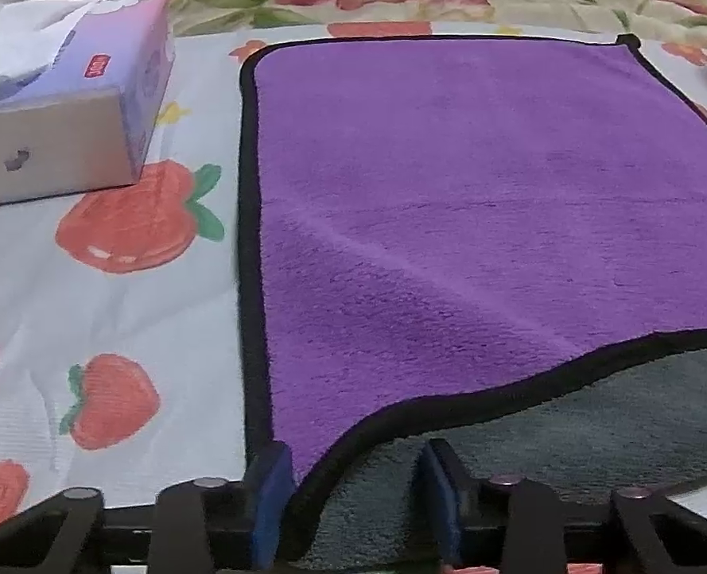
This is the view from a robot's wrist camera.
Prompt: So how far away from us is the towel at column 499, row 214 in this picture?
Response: 25.3 cm

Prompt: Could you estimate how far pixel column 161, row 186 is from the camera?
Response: 27.2 cm

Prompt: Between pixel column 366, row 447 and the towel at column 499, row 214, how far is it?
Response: 14.6 cm

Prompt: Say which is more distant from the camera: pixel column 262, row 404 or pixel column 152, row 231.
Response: pixel column 152, row 231

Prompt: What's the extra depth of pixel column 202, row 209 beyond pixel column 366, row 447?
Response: 11.7 cm

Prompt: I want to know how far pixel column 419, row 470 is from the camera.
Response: 13.9 cm

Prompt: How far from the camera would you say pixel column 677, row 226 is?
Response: 25.3 cm

